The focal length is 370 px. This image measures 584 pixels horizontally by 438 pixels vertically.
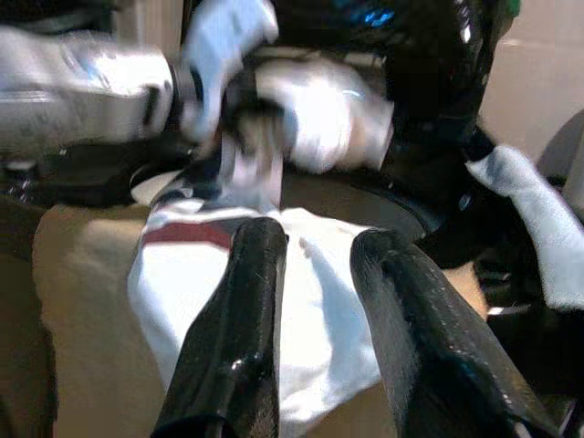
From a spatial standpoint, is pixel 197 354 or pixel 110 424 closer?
pixel 197 354

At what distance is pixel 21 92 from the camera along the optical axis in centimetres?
20.0

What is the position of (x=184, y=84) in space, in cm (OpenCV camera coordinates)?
(-7.2, -8.8, 24.9)

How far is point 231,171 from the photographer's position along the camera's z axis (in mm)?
296

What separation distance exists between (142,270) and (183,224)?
0.04 metres

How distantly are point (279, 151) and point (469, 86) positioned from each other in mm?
395

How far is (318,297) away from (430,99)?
439 millimetres

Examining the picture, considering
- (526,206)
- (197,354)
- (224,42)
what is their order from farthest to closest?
(526,206), (224,42), (197,354)

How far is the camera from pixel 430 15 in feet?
1.62

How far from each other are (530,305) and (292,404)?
6.70 inches

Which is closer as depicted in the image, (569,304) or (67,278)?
(569,304)

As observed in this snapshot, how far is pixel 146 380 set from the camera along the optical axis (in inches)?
12.50

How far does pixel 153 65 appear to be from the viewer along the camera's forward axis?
0.788 ft

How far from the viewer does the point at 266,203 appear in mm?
291

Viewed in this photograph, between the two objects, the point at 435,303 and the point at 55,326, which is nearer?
the point at 435,303

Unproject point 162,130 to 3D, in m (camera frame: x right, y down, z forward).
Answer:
(-0.092, -0.061, 0.265)

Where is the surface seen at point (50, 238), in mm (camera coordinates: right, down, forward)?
(-200, 21, 303)

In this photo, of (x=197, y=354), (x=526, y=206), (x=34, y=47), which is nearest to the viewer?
(x=197, y=354)

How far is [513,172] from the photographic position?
35.9cm

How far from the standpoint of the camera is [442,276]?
0.241 ft

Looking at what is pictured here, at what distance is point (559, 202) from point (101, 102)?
0.35 metres

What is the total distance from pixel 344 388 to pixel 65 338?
0.27 meters

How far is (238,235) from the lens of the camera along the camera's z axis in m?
0.09
